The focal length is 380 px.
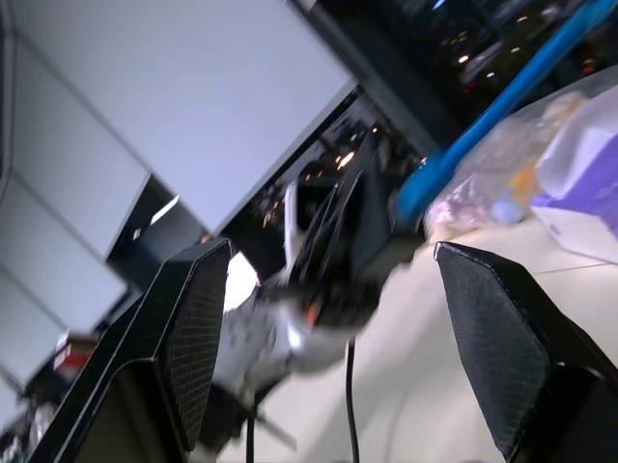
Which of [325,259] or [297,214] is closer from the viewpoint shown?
[325,259]

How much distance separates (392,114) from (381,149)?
2.706 feet

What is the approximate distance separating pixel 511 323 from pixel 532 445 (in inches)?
0.79

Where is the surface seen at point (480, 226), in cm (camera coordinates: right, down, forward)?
(24.2, -0.8, 52.3)

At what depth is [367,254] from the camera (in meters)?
0.15

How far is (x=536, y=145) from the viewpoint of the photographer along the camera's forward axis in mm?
511

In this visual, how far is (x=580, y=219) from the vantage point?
12.49 inches

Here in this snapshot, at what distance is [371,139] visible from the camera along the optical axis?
15.4cm

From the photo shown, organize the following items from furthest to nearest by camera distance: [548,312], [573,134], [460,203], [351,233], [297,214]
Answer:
[460,203] > [573,134] > [297,214] > [351,233] > [548,312]

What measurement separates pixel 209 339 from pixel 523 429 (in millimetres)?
61

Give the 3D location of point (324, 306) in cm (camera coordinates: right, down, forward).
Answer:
(1.1, 3.9, 20.1)

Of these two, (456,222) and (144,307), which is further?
(456,222)

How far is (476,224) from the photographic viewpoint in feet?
1.72

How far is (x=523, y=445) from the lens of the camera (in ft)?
0.21

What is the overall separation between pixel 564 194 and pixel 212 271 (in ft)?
1.18

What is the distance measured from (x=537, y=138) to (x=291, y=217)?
17.39 inches

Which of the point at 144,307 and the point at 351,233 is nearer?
the point at 144,307

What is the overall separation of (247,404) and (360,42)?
861 millimetres

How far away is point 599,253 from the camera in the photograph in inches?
12.99

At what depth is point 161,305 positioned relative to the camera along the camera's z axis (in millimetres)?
66

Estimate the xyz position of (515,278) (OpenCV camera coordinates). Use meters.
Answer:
(0.041, 0.009, 0.074)

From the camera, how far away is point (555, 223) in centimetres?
35.9

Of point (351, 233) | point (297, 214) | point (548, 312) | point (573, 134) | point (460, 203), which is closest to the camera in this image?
point (548, 312)
